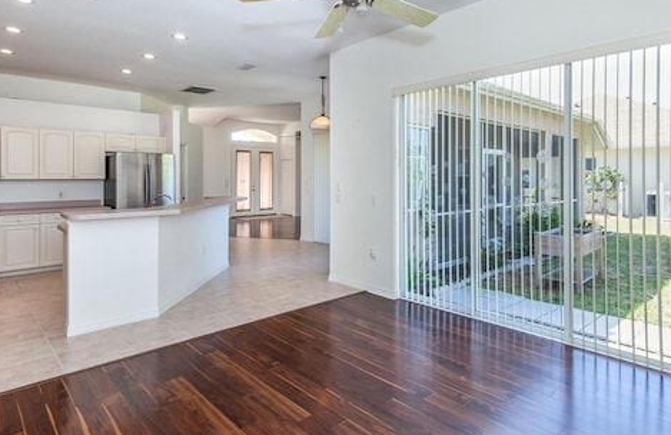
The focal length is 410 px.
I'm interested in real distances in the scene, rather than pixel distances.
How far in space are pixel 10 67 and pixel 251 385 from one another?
5901 mm

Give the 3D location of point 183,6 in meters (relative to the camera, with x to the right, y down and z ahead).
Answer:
(-1.37, -1.91, 3.57)

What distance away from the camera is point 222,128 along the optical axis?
39.2 ft

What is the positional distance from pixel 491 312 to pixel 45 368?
3.56 meters

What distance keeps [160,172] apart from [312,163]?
10.5 feet

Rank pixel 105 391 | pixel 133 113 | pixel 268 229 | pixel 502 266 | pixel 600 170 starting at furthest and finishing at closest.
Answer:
pixel 268 229, pixel 133 113, pixel 502 266, pixel 600 170, pixel 105 391

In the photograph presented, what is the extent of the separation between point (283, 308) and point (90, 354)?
174 cm

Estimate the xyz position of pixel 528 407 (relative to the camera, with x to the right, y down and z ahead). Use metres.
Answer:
(1.10, 1.08, 2.44)

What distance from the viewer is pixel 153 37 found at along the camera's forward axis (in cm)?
438

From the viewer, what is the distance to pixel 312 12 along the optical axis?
3.69m

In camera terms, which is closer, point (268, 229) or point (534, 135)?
point (534, 135)

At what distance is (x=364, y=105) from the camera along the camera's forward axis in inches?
187

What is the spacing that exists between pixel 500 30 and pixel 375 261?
2.65 meters

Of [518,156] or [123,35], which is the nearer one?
[518,156]

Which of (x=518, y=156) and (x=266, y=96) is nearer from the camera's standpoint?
(x=518, y=156)

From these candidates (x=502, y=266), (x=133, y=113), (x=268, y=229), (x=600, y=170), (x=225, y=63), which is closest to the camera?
(x=600, y=170)

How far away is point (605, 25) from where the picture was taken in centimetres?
292

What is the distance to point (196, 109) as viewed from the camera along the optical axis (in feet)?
32.9

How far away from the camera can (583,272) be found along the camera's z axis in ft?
10.6

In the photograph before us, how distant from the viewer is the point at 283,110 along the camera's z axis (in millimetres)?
10460

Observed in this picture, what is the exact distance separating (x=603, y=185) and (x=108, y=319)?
4171 millimetres

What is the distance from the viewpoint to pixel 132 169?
6.24 metres

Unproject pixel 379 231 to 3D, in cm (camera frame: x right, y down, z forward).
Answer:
(50, 14, 468)
